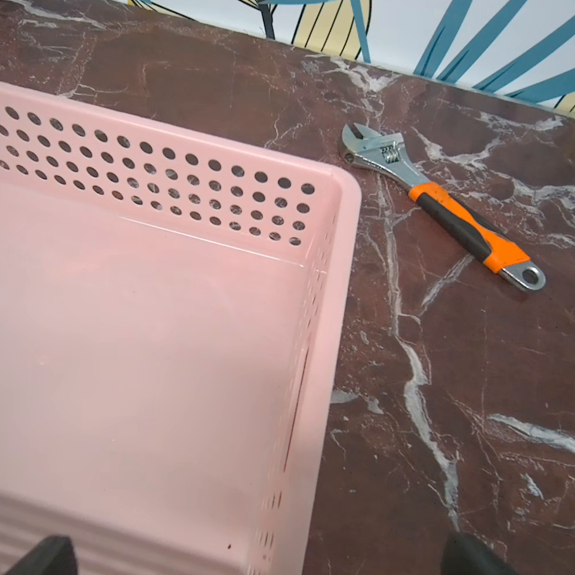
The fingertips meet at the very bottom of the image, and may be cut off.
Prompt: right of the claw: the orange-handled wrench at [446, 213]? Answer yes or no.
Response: yes

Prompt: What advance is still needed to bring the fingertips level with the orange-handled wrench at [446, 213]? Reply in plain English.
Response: Along the tool axis, the orange-handled wrench at [446, 213] sits beyond the tool tip by 0.263 meters.

